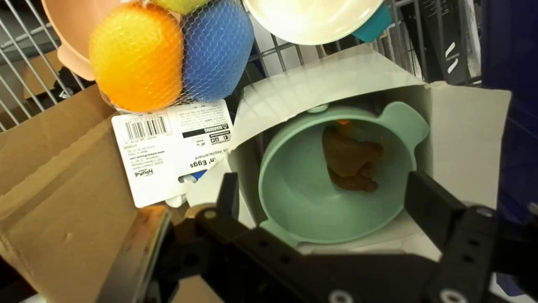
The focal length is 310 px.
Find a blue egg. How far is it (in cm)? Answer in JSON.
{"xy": [218, 50], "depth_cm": 24.2}
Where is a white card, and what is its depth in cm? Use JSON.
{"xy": [159, 147], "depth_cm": 26.1}
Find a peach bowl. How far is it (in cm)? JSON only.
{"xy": [76, 21], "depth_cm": 28.6}
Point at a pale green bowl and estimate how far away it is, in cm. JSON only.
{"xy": [302, 185], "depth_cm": 28.7}
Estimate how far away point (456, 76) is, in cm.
79.0
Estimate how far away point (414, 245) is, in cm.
25.4
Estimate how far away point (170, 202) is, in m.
0.267
